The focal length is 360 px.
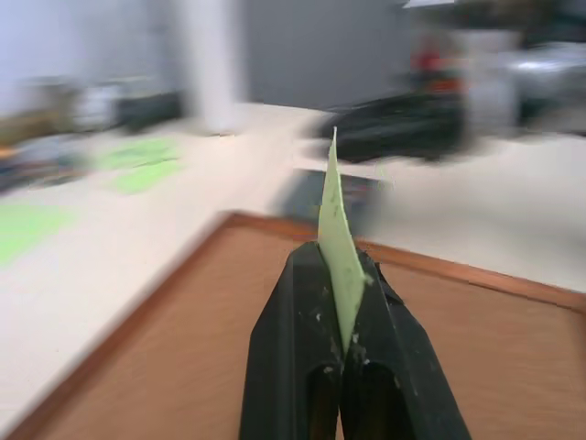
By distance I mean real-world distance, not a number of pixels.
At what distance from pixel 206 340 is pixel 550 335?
0.217 m

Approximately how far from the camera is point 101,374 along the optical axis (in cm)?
21.0

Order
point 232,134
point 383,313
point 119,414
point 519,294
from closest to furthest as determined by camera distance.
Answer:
point 383,313, point 119,414, point 519,294, point 232,134

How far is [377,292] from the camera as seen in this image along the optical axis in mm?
67

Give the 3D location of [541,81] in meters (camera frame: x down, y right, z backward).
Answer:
(-0.086, 0.152, -0.217)

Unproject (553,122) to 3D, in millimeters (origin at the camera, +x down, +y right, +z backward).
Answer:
(-63, 165, -225)

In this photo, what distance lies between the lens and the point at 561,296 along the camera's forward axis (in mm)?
248

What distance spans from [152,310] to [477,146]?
0.819ft

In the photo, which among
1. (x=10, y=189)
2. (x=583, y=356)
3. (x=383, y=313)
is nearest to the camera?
(x=383, y=313)

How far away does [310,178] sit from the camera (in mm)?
411

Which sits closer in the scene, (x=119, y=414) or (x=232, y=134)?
(x=119, y=414)

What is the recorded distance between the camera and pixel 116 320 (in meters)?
0.257

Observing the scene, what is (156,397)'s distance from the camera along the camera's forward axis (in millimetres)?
198

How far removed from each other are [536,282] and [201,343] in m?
0.238

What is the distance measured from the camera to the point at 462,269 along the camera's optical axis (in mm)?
271

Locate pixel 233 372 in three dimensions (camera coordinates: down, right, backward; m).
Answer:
(0.087, -0.035, -0.209)

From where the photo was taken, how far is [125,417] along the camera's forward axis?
0.621 feet

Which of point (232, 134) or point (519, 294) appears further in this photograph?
point (232, 134)

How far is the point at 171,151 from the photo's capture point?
0.508 m

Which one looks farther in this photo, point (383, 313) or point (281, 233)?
point (281, 233)

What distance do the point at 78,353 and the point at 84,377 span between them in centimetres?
3.4

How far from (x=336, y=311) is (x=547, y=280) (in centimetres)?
28.2

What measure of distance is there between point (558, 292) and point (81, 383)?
1.033 ft
